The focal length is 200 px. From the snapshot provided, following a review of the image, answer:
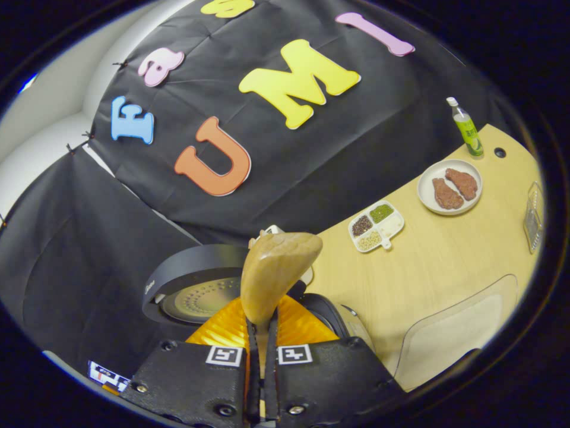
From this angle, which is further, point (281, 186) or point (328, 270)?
point (281, 186)

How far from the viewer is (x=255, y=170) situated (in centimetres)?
71.1

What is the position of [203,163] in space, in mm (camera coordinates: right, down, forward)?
(-327, -237, 704)

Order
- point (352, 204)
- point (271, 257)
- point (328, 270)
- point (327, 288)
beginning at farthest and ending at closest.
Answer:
point (352, 204) → point (328, 270) → point (327, 288) → point (271, 257)

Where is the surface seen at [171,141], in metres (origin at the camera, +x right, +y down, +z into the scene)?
(-0.467, -0.356, 0.649)

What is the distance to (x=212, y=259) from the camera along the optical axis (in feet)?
0.567

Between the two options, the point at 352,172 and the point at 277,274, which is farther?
the point at 352,172

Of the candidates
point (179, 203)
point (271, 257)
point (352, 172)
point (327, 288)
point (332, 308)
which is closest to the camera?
point (271, 257)

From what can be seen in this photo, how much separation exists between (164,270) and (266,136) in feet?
2.007

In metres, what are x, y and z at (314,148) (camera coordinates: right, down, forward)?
(0.113, -0.261, 0.635)

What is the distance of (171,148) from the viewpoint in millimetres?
666

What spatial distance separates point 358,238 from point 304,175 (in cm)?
32.3

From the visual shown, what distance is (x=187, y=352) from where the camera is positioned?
0.169 ft

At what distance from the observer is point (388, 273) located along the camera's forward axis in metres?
0.403

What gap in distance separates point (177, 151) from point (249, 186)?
358 mm

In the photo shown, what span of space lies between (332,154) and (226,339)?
67.0cm

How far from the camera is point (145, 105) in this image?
54.3 cm

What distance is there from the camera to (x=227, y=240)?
3.018 feet

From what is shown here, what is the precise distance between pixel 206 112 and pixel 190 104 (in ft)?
0.276

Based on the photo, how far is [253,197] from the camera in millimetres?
773

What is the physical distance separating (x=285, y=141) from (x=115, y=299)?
1.245 metres

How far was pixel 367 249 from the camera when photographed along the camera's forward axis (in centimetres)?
49.9

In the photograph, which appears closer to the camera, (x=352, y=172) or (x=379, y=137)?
(x=379, y=137)
